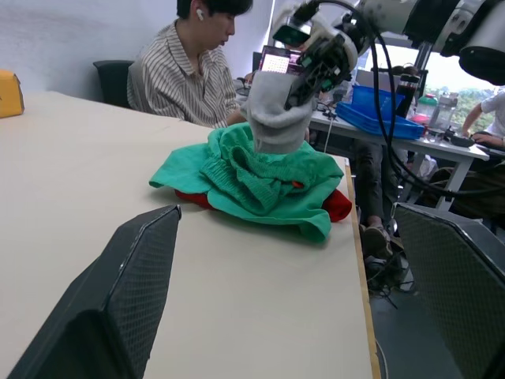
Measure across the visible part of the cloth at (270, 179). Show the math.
Physical size ≈ 22.0 cm
Edge pixels: (178, 150), (327, 197)
Size in the image = √((327 - 178)² + (197 - 150)²) = 156 px
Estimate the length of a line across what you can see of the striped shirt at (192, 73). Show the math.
Physical size ≈ 31.8 cm
Edge pixels: (136, 61), (232, 83)
Size in the image = √((232 - 136)² + (83 - 61)²) = 98 px
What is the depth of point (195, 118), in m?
0.98
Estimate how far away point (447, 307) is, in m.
0.07
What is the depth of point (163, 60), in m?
0.90
